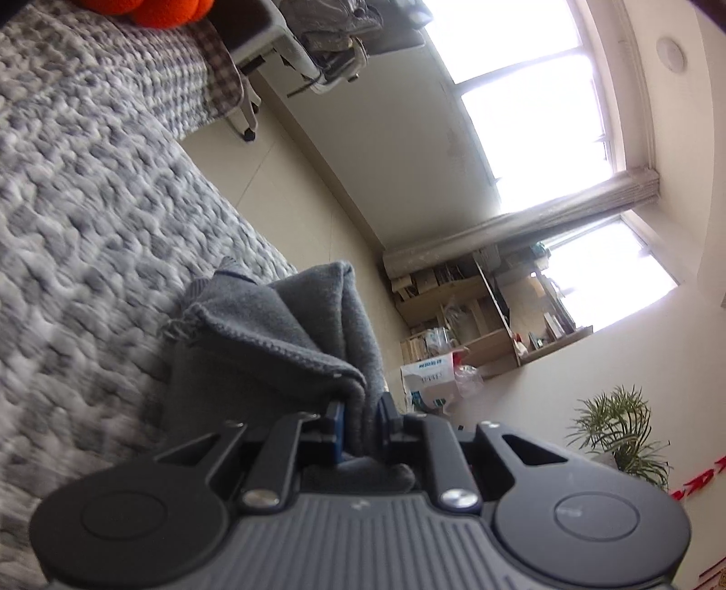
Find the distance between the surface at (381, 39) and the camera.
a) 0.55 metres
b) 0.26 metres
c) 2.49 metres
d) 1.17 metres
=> d) 1.17 metres
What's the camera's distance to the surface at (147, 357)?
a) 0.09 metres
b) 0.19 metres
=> b) 0.19 metres
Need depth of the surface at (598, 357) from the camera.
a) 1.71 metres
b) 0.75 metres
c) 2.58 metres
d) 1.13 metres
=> a) 1.71 metres
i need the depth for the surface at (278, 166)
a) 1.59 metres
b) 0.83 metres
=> a) 1.59 metres
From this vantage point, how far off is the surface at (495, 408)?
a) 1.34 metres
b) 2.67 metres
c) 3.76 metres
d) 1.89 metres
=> d) 1.89 metres
